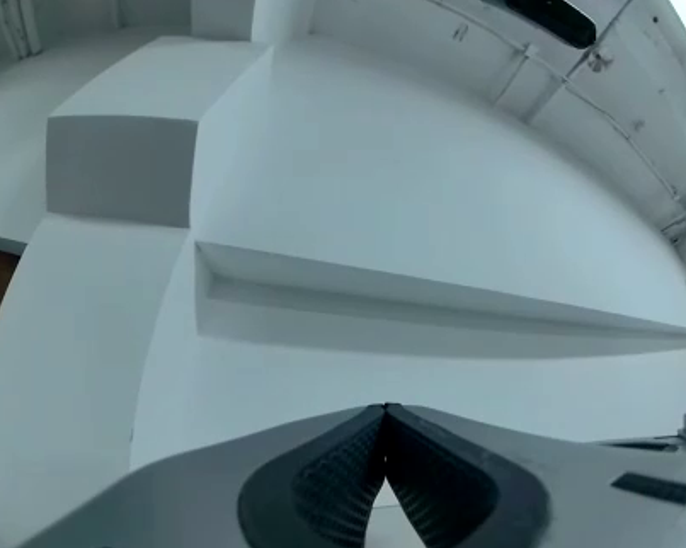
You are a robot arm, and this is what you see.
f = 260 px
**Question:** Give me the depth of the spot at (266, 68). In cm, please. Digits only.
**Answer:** 66.1

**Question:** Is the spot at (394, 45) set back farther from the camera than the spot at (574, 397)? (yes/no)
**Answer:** Yes

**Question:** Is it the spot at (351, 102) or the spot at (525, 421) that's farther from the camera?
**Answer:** spot at (351, 102)

